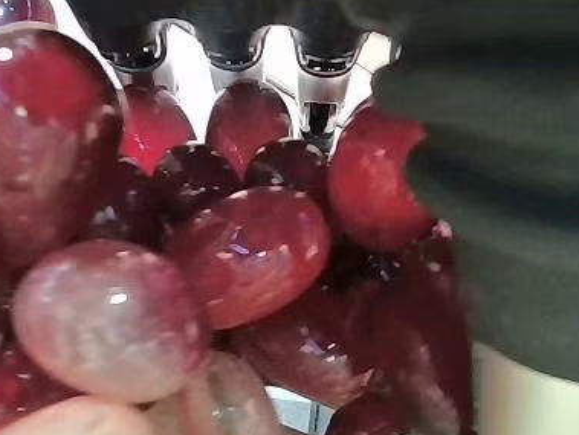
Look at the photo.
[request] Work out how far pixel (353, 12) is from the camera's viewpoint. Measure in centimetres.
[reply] 6 cm
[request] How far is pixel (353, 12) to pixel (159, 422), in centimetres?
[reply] 9 cm
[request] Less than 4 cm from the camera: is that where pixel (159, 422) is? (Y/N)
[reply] N
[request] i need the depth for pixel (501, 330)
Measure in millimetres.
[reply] 61 mm
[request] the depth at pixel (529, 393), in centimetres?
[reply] 6 cm
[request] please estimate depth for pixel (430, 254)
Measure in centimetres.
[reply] 9 cm
